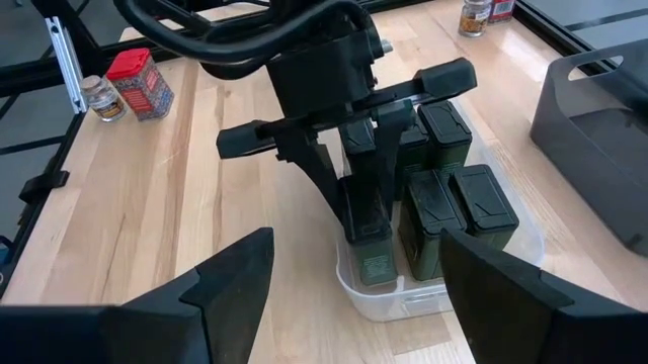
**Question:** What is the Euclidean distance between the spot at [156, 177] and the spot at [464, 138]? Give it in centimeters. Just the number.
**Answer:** 36

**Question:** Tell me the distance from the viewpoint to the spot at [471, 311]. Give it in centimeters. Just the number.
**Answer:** 9

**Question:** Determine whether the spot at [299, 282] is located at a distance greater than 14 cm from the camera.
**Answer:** Yes

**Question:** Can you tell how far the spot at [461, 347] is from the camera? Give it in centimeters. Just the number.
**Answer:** 25

